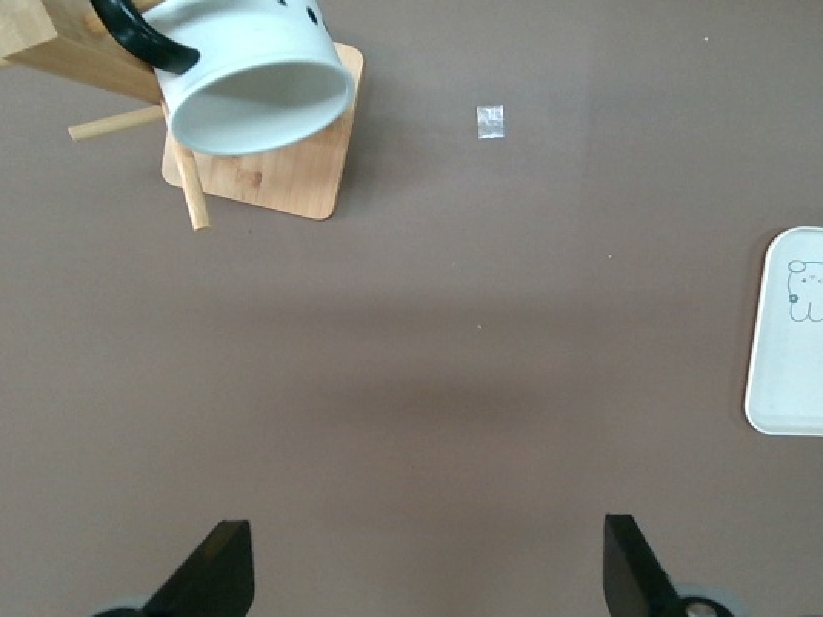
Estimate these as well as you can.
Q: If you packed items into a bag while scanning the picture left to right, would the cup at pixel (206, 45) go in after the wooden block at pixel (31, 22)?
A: yes
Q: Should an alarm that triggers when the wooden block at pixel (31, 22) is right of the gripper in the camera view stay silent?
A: yes
